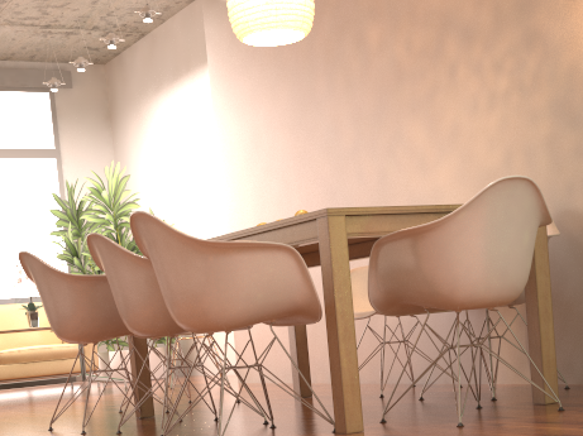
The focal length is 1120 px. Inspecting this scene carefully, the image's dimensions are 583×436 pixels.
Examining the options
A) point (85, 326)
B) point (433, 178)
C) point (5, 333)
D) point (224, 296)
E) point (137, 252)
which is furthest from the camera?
point (137, 252)

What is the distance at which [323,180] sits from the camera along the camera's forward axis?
7.36 meters

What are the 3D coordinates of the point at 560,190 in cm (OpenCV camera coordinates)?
(130, -13, 545)

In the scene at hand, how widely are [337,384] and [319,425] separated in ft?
1.54

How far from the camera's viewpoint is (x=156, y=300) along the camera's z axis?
4580 millimetres

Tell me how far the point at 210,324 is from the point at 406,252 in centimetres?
76

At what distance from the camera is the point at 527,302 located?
14.8ft

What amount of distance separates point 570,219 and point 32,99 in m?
8.00

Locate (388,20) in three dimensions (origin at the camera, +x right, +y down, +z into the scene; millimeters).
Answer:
(562, -1111, 6682)

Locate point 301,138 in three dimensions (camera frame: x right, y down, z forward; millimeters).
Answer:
(70, -514, 7584)

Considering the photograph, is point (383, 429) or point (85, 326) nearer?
point (383, 429)

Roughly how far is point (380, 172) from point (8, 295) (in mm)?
6153

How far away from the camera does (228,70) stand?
8477mm

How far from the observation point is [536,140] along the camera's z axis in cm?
560

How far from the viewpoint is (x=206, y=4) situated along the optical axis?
875cm

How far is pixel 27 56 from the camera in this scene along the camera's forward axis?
12005 millimetres

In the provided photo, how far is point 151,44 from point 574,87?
6.79 metres

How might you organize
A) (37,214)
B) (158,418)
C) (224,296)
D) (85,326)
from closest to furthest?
(224,296) → (85,326) → (158,418) → (37,214)

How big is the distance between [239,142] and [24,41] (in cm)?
396

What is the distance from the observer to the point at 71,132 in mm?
12348

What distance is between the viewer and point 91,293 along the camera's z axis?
16.8 feet

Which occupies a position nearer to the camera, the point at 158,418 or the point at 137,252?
the point at 158,418

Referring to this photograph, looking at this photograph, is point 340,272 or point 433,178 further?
point 433,178
